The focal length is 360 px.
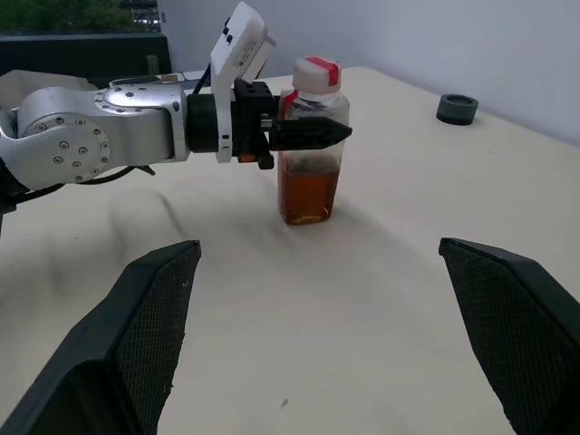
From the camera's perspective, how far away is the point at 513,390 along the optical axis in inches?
2.81

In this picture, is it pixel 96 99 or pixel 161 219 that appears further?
pixel 161 219

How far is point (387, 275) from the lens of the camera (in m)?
0.309

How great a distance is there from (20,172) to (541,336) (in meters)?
0.299

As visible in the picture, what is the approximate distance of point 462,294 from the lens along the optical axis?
9.2cm

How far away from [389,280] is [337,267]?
0.045 m

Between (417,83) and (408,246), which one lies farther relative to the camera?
(417,83)

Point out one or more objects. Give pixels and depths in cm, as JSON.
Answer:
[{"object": "amber drink", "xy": [305, 195], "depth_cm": 34.3}]

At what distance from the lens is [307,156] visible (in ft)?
1.012

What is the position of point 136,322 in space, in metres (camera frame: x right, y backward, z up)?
(-0.027, -0.064, -0.019)

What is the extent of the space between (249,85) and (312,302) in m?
0.186

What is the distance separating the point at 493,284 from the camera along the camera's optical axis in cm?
7.8

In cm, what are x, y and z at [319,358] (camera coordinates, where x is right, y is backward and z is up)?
(2.3, -24.9, -9.8)

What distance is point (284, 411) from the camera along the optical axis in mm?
220

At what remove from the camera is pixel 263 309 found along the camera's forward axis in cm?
28.4

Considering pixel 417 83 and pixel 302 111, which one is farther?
pixel 417 83

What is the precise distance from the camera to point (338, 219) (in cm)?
37.5

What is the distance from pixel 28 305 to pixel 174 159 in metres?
0.168
